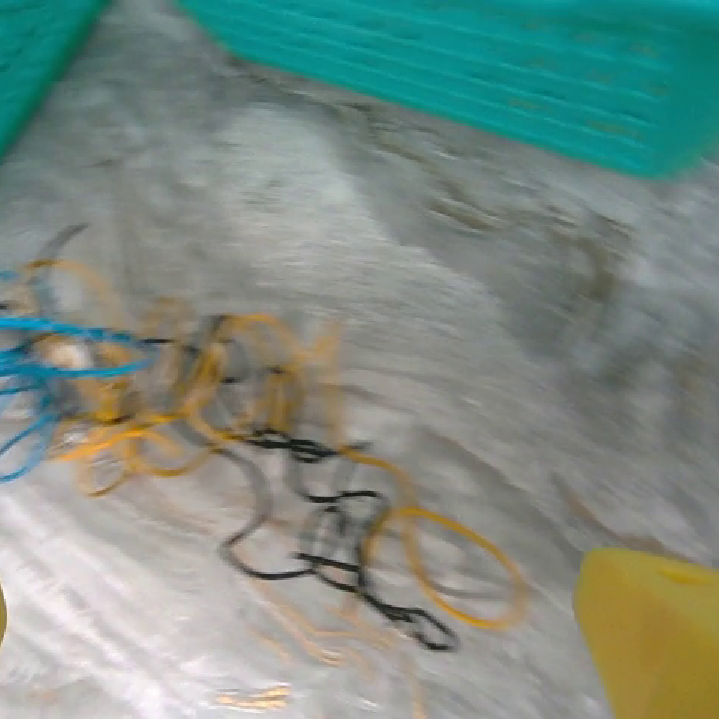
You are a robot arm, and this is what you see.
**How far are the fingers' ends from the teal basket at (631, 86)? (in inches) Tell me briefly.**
approx 5 in

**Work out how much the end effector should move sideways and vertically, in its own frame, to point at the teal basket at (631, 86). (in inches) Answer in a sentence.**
It's 3 in right and 3 in up in the gripper's frame.

